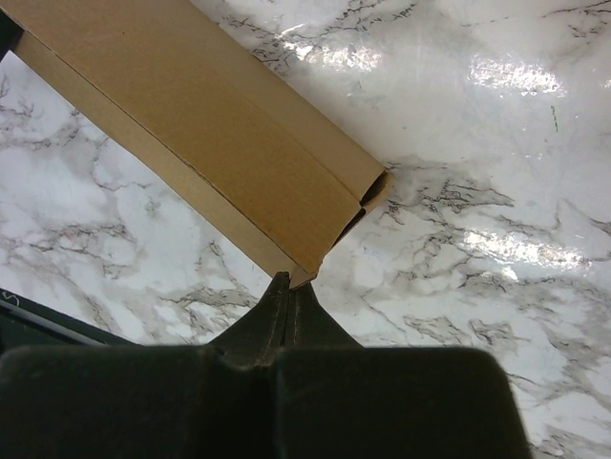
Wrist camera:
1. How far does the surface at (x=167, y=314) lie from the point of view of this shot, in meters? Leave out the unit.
0.326
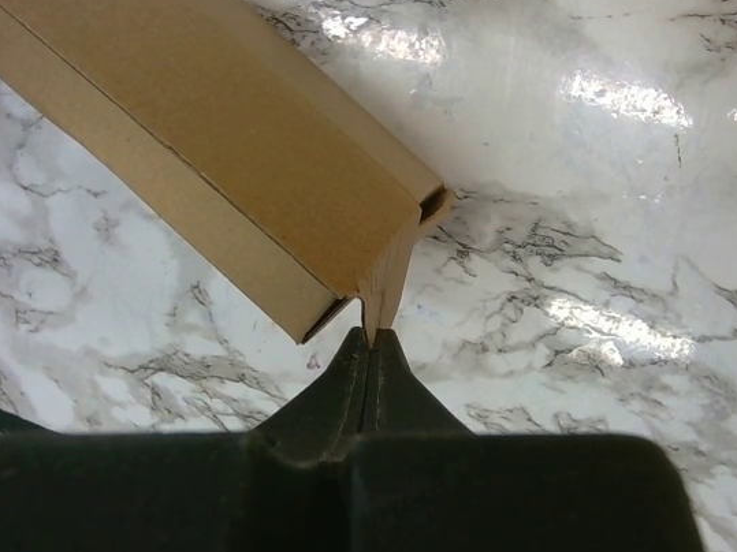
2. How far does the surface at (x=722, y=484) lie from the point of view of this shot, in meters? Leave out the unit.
0.237
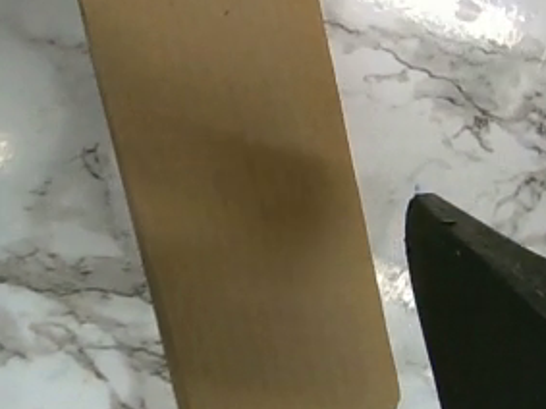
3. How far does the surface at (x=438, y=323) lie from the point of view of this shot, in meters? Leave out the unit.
0.134
